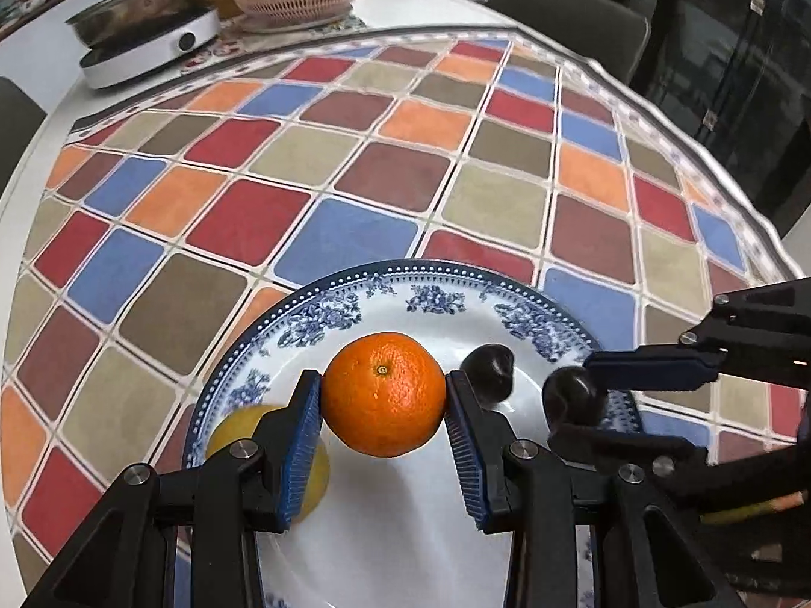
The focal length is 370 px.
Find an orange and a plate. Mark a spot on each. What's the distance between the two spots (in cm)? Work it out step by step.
Orange: pixel (382, 389), depth ≈ 9.7 cm
Plate: pixel (388, 571), depth ≈ 12.3 cm
Offset across the image ≈ 9.3 cm
Depth offset = 12.3 - 9.7 = 2.6 cm
Distance = sqrt(offset across the image^2 + depth offset^2) = sqrt(9.3^2 + 2.6^2) = 9.7 cm
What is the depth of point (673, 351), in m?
0.105
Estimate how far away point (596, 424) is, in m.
0.125
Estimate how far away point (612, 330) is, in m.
0.189
